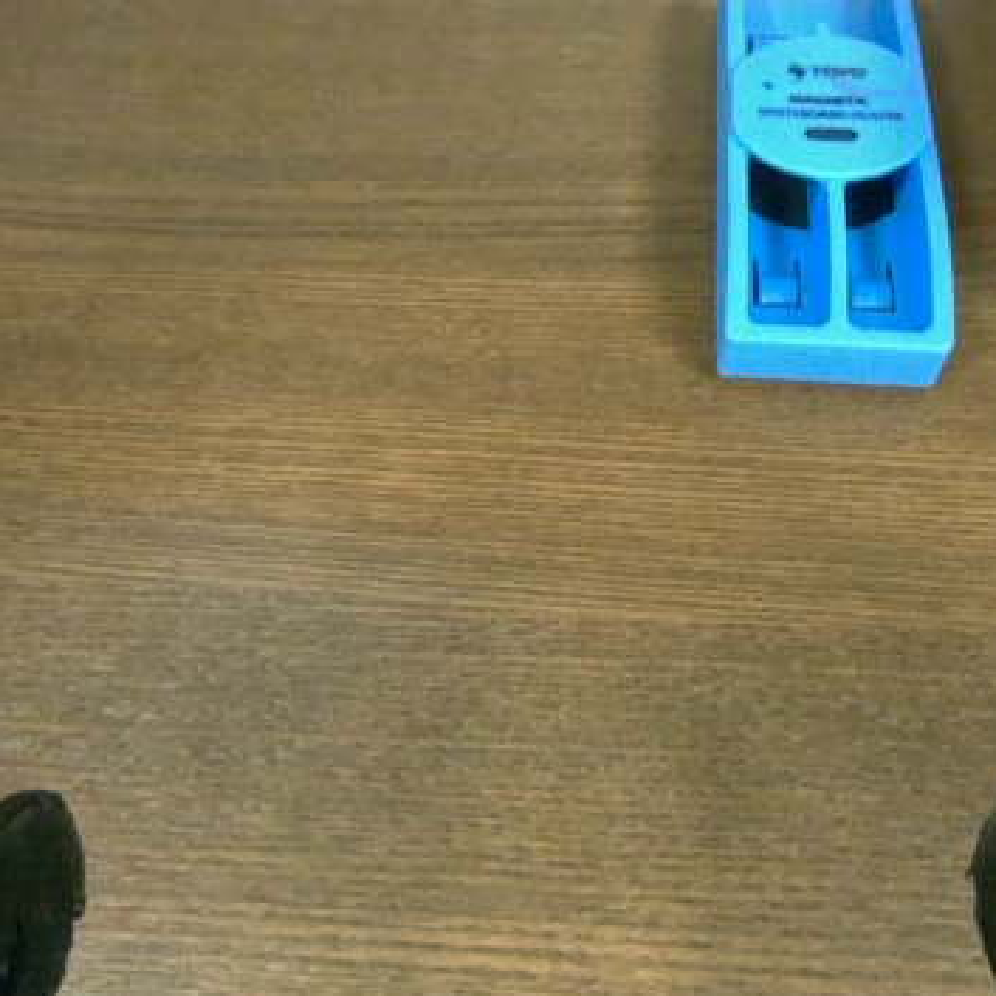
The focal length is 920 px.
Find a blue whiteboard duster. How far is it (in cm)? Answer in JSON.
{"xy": [833, 215], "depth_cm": 22.1}
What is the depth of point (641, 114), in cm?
27.7
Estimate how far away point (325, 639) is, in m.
0.20
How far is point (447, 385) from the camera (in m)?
0.23
